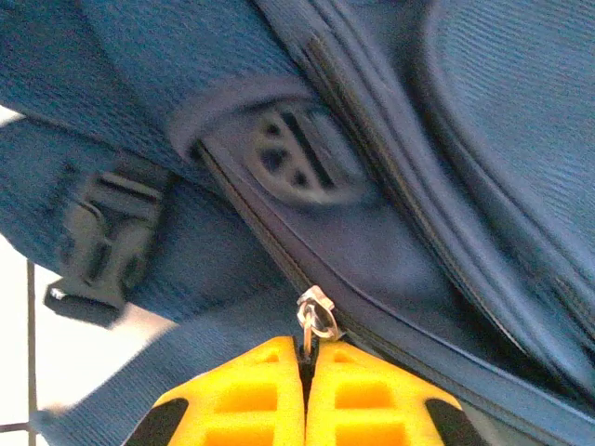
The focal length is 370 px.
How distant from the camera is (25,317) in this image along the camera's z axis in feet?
0.480

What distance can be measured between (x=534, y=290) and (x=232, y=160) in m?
0.102

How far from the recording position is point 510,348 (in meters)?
0.112

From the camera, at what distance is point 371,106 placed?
0.377ft

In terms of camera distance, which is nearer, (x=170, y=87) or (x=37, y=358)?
(x=170, y=87)

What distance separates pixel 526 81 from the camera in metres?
0.138

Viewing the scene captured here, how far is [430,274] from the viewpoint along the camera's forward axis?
118mm

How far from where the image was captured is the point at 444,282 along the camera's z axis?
4.66 inches

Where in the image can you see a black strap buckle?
(100,243)

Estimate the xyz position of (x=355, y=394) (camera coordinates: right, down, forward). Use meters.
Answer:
(0.012, 0.033, 0.072)

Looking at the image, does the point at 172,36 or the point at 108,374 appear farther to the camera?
the point at 108,374

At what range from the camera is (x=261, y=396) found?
7.2 cm

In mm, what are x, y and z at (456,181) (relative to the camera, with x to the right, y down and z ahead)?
(52, -14, 119)

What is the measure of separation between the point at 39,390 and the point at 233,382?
0.125 m

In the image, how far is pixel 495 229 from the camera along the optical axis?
0.118 metres

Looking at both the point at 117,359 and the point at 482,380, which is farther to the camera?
the point at 117,359

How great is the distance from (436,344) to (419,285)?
0.020 meters
